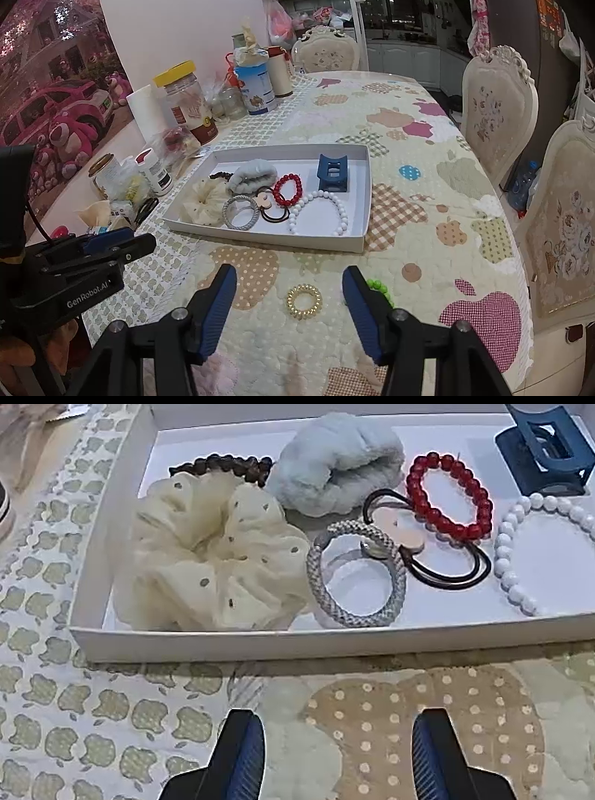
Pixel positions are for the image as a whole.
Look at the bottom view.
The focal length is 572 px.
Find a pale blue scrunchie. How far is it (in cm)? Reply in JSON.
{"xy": [336, 463], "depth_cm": 31.2}
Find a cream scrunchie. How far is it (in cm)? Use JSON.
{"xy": [211, 552], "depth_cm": 30.2}
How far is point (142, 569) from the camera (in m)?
0.274
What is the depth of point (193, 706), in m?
0.269
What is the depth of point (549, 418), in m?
0.363
